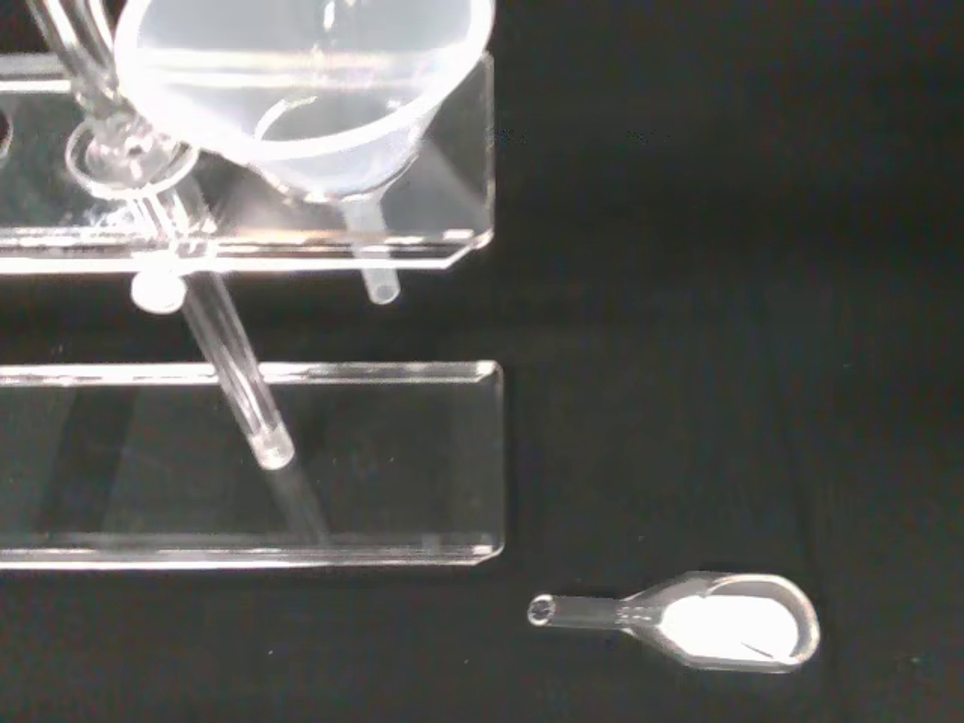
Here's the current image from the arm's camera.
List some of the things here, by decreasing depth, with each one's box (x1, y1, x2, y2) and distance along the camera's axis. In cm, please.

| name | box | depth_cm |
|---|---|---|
| clear acrylic stand | [0, 0, 503, 569] | 40.7 |
| glass weighing funnel | [529, 572, 819, 673] | 35.4 |
| translucent plastic funnel | [114, 0, 494, 199] | 24.5 |

